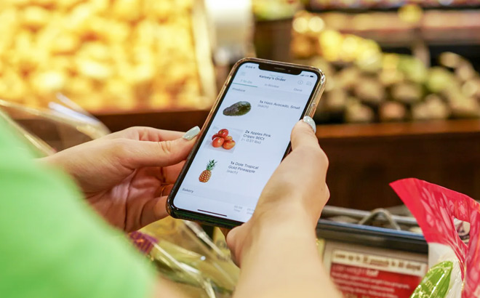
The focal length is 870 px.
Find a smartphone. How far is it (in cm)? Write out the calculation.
Pixel: (244, 141)
Edges: (191, 219), (293, 64)
Size in pixels = sqrt((293 - 191)**2 + (219 - 64)**2) = 186 px
Physical size ~ 13.4 cm
Distance = focal length * physical size / size in pixels = 870 * 13.4 / 186 = 62.7 cm
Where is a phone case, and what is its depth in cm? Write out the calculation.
Pixel: (210, 118)
Edges: (178, 216), (293, 64)
Size in pixels = sqrt((293 - 178)**2 + (216 - 64)**2) = 191 px
Physical size ~ 13.4 cm
Distance = focal length * physical size / size in pixels = 870 * 13.4 / 191 = 61.0 cm
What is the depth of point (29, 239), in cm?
38.1
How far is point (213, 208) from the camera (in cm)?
60.0
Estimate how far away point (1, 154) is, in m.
0.385
